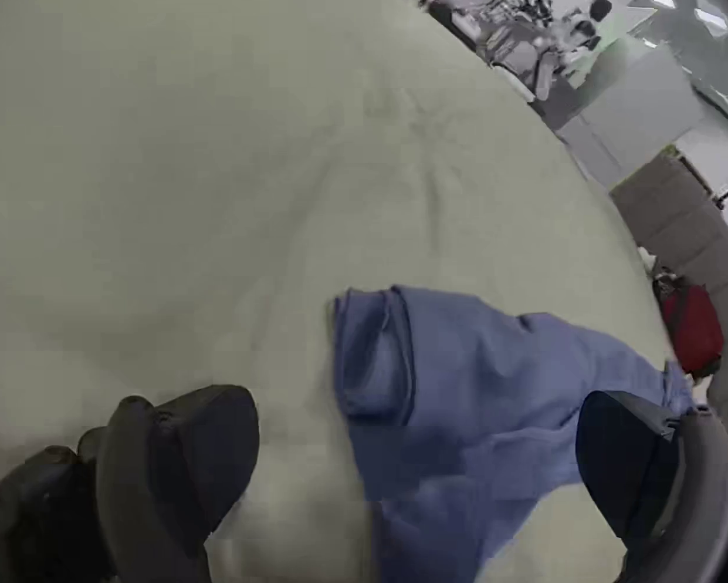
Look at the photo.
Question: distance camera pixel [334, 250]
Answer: 13.2 centimeters

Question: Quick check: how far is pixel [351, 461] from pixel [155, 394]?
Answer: 6.1 centimeters

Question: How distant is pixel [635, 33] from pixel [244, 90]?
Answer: 446.2 centimeters

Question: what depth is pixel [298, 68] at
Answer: 17.2 centimeters

